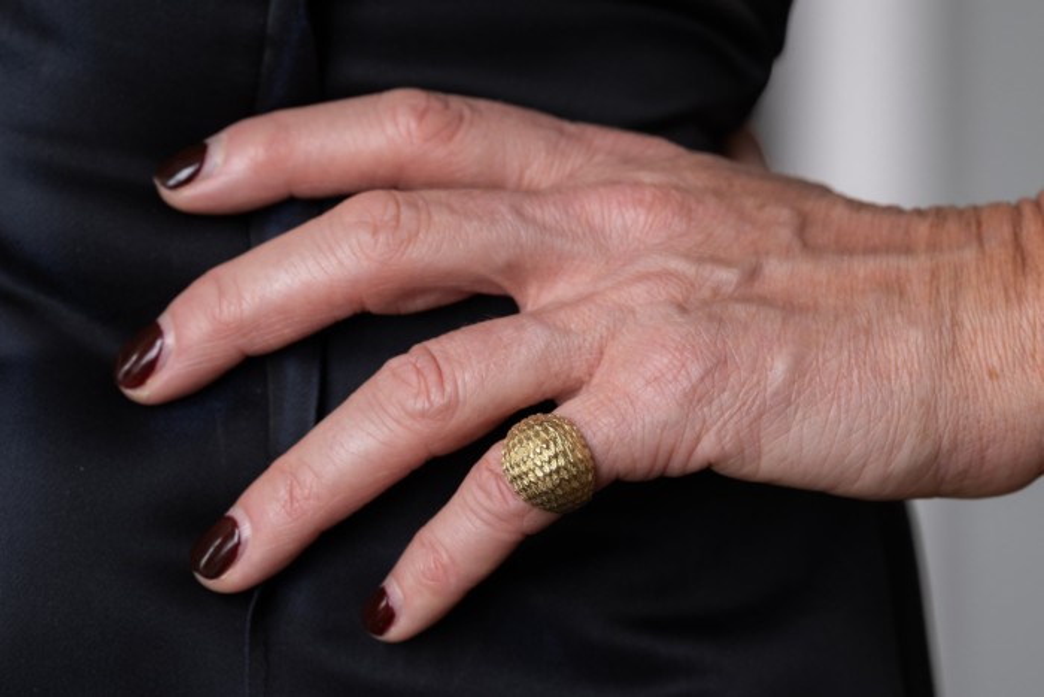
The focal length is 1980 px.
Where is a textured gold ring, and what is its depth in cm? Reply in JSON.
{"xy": [549, 463], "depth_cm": 36.1}
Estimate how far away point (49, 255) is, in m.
0.356
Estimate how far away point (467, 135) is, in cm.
39.1
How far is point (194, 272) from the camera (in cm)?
37.3
